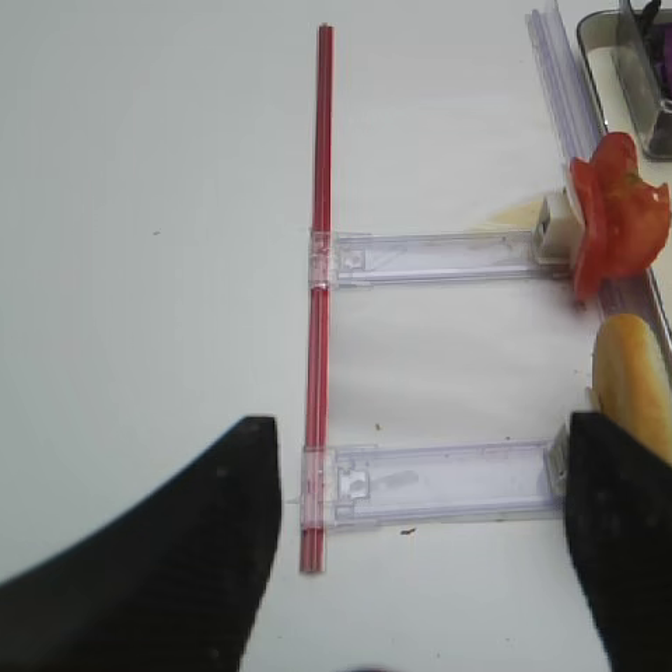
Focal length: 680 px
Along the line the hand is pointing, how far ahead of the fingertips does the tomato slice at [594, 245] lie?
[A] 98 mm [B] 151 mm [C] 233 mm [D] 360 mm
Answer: [C] 233 mm
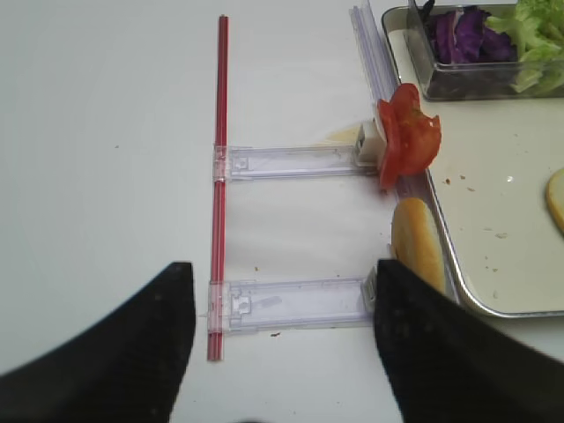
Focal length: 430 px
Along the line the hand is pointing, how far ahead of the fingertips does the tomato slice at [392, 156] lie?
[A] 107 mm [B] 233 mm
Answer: [B] 233 mm
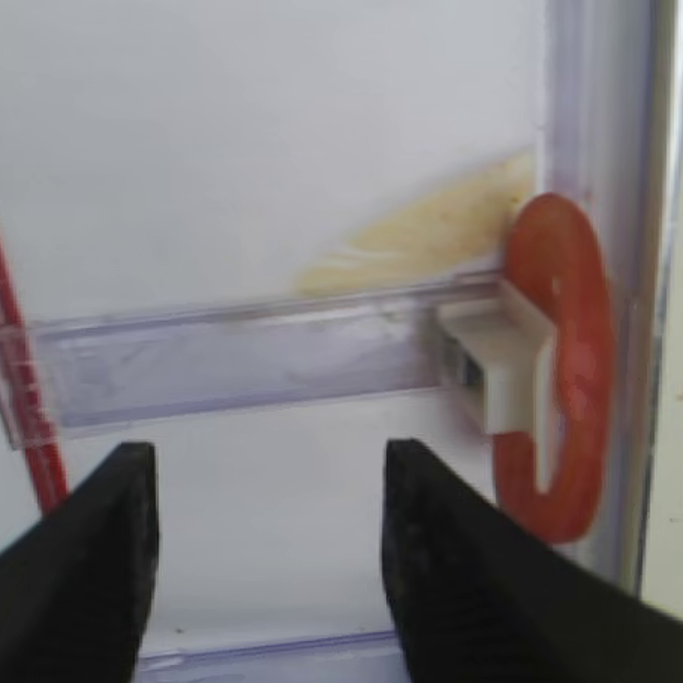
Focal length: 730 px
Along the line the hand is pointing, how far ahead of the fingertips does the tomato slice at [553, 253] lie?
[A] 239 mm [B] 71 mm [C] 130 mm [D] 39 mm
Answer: [B] 71 mm
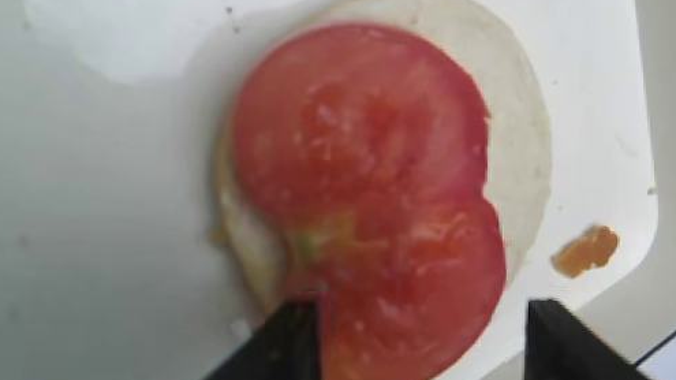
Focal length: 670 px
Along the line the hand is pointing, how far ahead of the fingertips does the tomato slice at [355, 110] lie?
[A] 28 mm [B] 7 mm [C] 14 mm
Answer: [A] 28 mm
